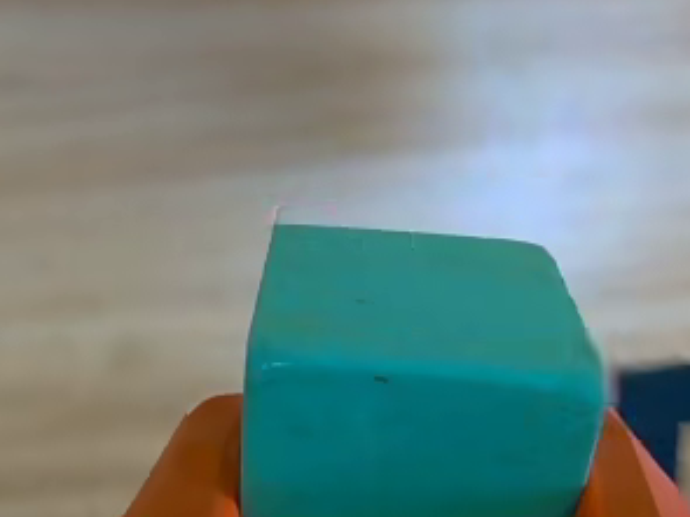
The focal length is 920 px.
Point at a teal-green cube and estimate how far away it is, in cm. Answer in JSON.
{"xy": [426, 387], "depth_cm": 10.0}
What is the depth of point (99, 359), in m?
0.247
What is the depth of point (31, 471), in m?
0.263
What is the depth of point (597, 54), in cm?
21.1
